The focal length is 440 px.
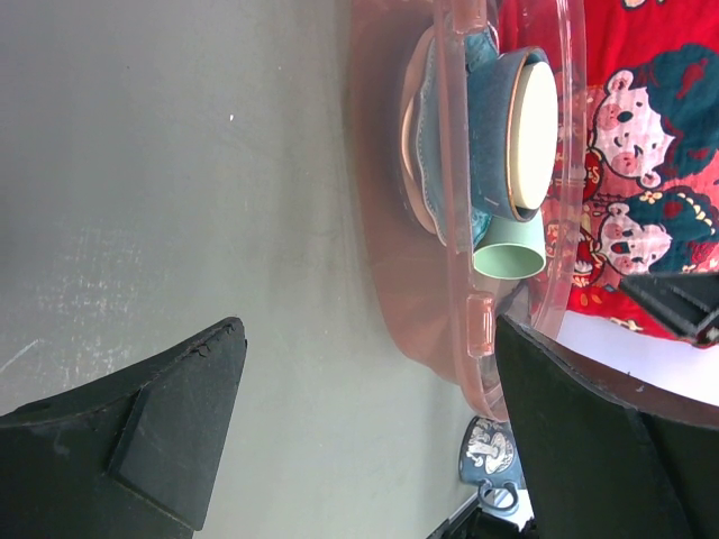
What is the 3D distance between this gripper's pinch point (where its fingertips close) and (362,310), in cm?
21.3

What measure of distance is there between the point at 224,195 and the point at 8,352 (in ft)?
0.392

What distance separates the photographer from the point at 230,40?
0.236m

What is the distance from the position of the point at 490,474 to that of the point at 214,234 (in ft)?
1.650

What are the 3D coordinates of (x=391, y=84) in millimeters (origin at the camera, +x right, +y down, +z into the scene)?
(20, -140, 331)

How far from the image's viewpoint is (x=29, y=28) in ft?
0.533

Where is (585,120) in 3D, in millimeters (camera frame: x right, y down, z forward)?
(256, -174, 505)

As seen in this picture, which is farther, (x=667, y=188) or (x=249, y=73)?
(x=667, y=188)

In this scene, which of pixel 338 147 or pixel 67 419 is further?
pixel 338 147

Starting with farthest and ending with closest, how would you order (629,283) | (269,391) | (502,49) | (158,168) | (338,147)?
(502,49) → (629,283) → (338,147) → (269,391) → (158,168)

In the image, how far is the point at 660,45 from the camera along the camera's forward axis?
48.1 cm

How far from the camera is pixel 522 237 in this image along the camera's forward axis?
44.5cm

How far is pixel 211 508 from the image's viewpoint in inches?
9.86

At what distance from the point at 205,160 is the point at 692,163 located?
1.924 feet

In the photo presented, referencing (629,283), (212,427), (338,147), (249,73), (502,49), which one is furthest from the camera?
(502,49)

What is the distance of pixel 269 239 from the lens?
0.889 ft

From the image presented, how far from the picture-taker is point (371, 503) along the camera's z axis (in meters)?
0.401

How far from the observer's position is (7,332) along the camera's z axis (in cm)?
16.4

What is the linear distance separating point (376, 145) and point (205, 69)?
147mm

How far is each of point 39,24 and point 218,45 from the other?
8.3 centimetres

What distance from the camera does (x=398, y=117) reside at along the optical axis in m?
0.320

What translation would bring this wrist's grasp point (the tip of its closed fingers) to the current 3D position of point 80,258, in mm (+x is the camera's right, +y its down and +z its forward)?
(-121, -24, 34)

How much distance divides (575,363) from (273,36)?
0.817 feet

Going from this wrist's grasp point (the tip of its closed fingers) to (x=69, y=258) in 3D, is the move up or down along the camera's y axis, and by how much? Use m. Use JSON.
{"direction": "up", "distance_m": 0.024}

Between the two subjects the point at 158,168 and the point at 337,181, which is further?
the point at 337,181

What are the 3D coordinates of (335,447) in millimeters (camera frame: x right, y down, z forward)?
(-24, 141, 347)

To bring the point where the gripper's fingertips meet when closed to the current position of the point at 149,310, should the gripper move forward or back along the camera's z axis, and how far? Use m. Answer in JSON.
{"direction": "forward", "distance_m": 0.061}
